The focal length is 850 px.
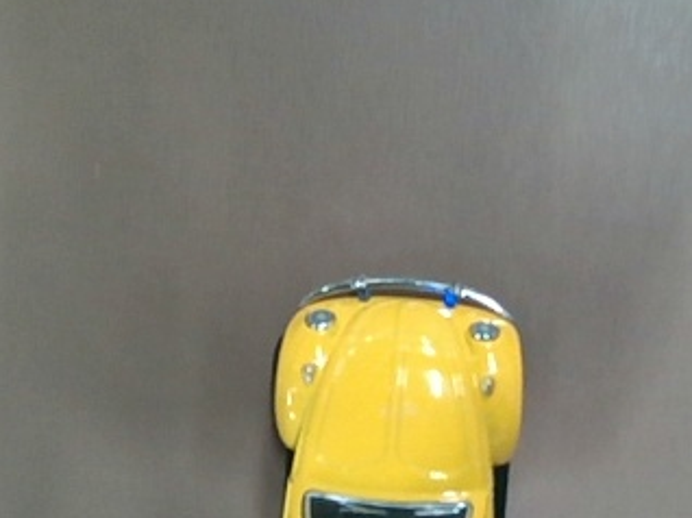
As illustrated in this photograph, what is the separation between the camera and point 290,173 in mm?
173

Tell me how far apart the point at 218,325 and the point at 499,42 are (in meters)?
0.080

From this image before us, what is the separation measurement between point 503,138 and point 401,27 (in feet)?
0.097

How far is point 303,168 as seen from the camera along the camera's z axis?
0.566 feet

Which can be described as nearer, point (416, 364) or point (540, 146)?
point (416, 364)

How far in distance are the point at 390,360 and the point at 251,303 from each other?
42 mm

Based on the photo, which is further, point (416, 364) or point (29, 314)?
point (29, 314)

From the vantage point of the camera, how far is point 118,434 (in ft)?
0.586

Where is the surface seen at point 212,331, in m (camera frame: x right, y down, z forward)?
(-0.027, 0.015, 0.176)

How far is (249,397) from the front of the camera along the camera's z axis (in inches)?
6.91

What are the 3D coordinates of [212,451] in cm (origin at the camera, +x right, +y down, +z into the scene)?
(-2.8, 4.0, 17.7)

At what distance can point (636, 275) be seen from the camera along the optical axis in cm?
16.6

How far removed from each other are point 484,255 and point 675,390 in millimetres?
48

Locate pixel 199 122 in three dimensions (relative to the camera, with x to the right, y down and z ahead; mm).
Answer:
(-29, -27, 174)

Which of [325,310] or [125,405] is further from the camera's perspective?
[125,405]

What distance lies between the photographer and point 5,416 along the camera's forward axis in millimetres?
181

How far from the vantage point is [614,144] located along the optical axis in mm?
165

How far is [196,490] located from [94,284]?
47mm

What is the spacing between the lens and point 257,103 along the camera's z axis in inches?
6.81

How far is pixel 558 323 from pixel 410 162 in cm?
4.4

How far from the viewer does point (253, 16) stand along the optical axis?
172 mm
